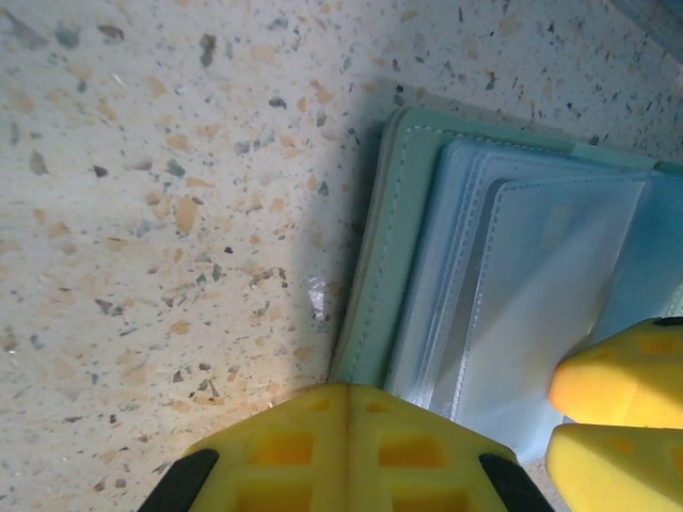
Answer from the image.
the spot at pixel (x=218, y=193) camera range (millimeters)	67
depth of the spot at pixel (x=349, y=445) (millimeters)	66
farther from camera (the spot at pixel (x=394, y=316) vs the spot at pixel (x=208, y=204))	spot at pixel (x=394, y=316)
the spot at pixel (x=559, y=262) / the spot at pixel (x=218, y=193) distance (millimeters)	88
